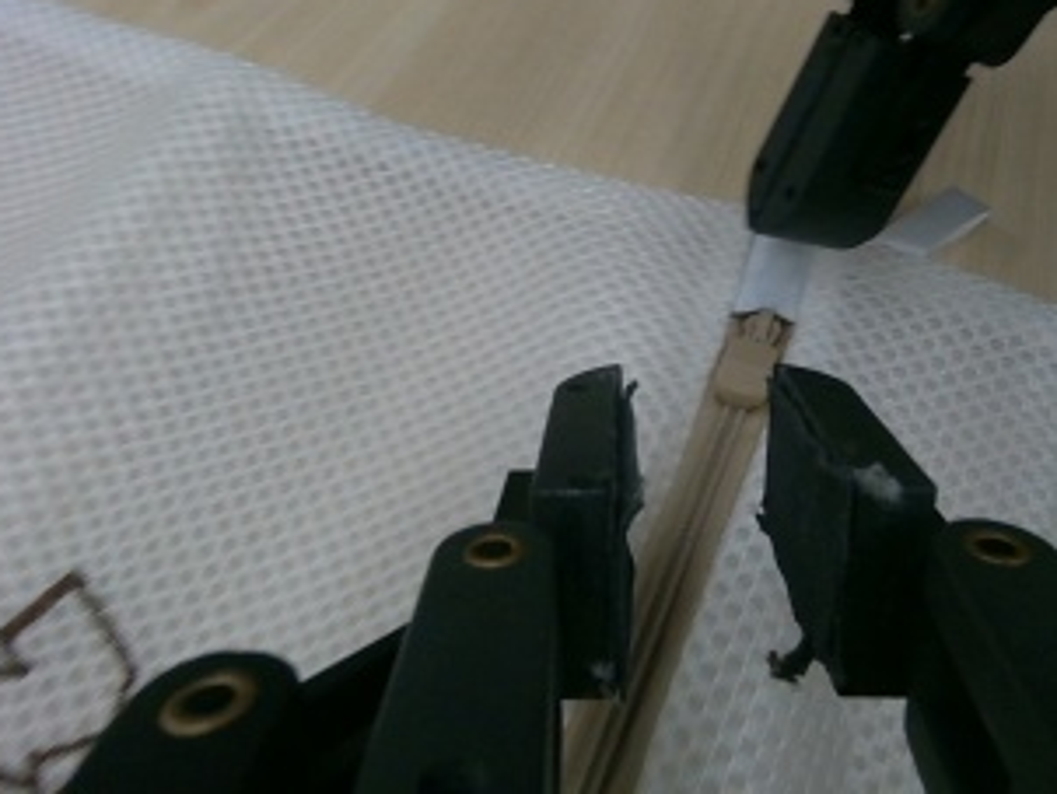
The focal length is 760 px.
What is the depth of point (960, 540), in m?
0.07
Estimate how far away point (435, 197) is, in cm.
17.6
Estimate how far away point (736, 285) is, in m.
0.16
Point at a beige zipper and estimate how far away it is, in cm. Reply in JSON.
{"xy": [607, 732], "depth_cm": 12.4}
